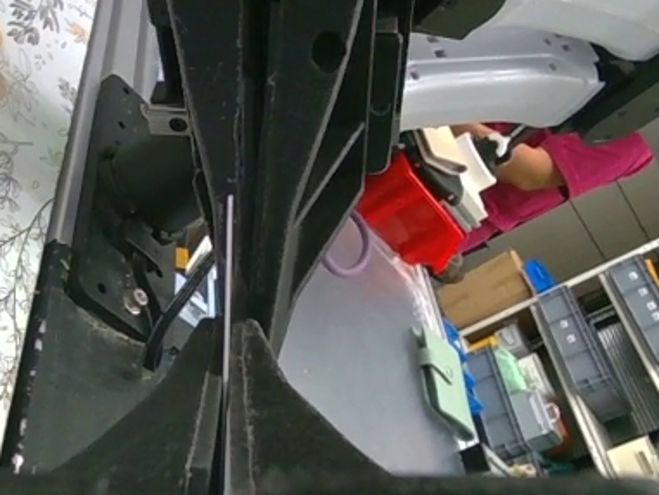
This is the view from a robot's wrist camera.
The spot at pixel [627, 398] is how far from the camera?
About 378 centimeters
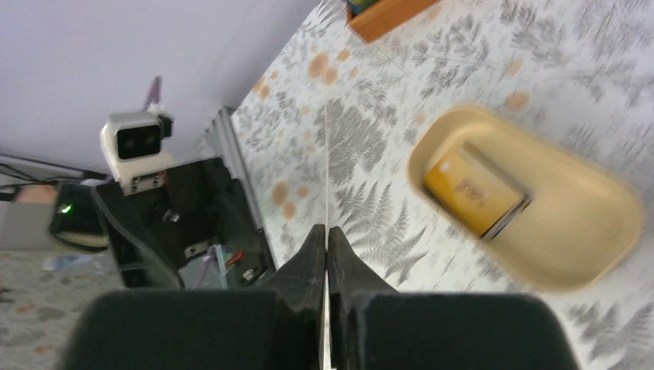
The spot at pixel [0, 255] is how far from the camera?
About 182 centimeters
